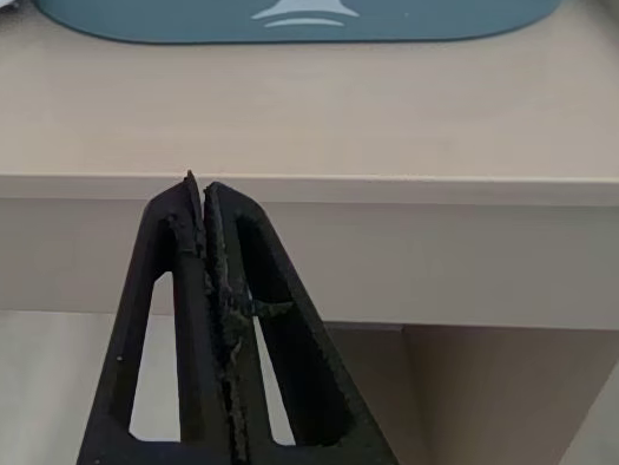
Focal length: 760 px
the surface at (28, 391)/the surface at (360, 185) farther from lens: surface at (28, 391)
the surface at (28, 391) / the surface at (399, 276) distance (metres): 0.336
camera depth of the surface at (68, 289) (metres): 0.388
